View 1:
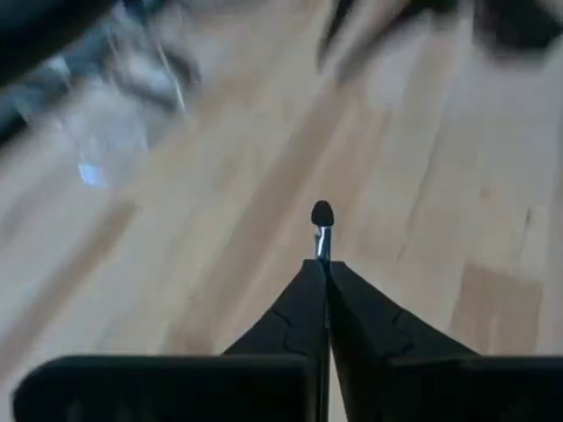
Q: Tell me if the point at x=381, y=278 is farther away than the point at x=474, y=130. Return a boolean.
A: false
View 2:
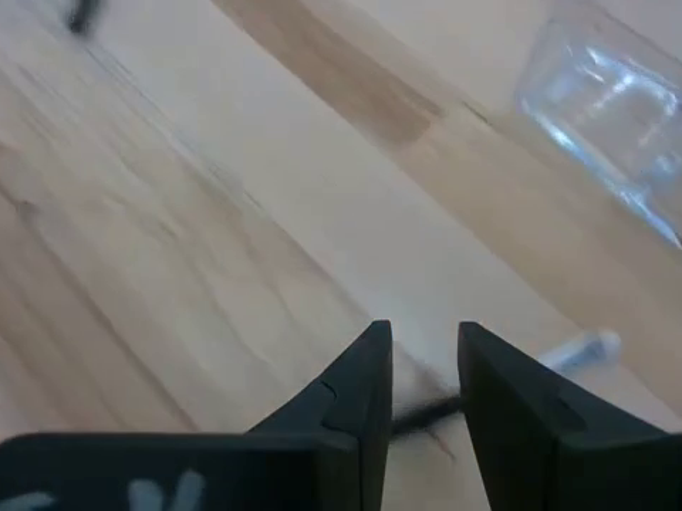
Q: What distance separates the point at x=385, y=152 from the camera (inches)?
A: 6.2 inches
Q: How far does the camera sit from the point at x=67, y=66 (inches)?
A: 6.7 inches
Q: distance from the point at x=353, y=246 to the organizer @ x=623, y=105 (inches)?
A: 4.8 inches
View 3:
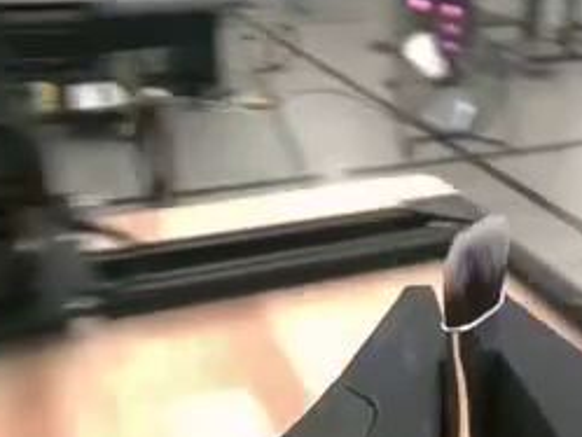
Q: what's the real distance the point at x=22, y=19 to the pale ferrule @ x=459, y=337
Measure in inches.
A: 34.6 inches
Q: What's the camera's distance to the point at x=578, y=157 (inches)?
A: 125.7 inches
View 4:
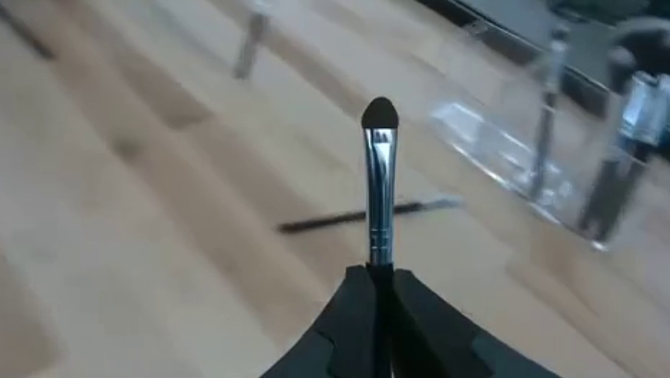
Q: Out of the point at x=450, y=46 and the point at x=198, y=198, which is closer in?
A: the point at x=198, y=198
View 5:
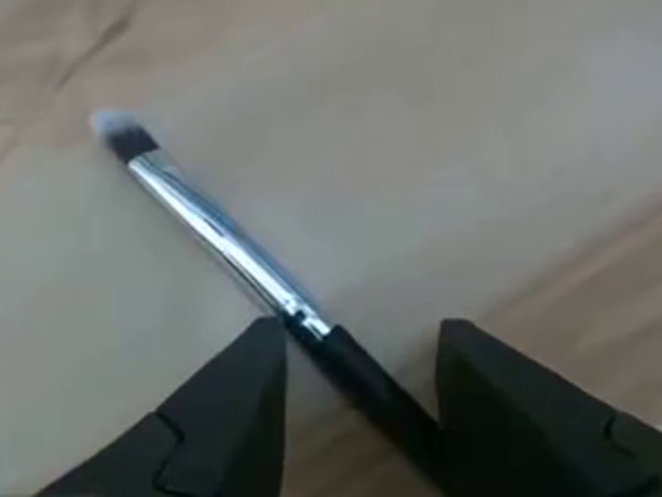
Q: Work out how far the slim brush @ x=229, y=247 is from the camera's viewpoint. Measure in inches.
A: 4.0 inches
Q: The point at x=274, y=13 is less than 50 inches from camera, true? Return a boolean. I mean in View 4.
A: true
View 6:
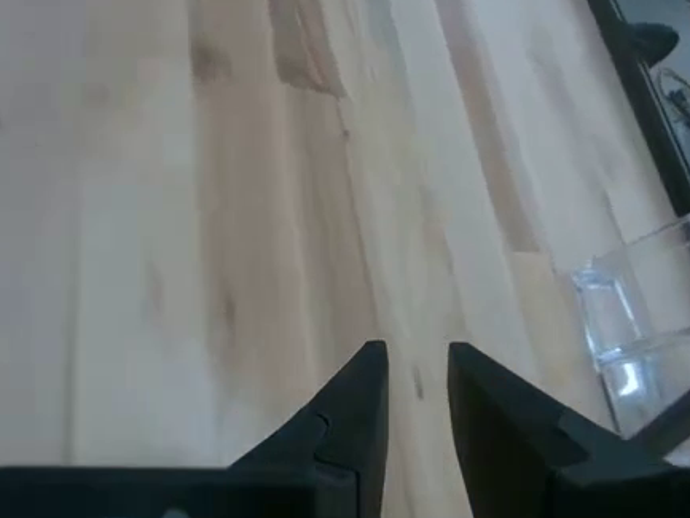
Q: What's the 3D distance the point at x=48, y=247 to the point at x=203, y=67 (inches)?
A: 4.4 inches
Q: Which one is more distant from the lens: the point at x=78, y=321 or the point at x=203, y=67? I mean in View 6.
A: the point at x=203, y=67
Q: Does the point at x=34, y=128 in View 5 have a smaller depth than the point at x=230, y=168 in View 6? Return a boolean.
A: true
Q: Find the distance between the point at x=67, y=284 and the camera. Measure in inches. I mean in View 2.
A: 5.4 inches
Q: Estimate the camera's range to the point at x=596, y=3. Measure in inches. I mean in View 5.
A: 4.4 inches
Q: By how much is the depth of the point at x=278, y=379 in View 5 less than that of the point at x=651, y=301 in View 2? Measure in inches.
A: 1.9 inches
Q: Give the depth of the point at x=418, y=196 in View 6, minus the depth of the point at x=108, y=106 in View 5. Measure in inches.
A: 6.9 inches
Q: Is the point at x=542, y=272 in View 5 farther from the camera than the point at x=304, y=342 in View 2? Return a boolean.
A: false
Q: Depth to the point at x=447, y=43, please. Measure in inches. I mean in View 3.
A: 140.5 inches
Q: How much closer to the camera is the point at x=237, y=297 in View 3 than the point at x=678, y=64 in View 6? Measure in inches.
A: 93.6 inches
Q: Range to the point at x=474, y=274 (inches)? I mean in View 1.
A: 9.6 inches
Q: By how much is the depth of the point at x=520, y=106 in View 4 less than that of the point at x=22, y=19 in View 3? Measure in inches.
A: 16.6 inches
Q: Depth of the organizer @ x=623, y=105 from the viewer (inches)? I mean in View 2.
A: 6.7 inches
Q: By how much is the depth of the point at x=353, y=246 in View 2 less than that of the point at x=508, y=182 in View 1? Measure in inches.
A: 5.4 inches
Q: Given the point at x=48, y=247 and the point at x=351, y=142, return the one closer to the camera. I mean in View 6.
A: the point at x=48, y=247
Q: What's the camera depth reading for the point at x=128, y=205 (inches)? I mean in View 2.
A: 5.8 inches
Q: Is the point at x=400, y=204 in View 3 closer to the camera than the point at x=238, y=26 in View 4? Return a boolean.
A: false
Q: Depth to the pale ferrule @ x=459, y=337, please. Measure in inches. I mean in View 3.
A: 3.6 inches
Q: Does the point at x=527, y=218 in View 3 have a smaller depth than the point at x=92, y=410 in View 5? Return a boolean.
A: false
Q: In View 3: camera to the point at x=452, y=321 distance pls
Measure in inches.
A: 3.7 inches
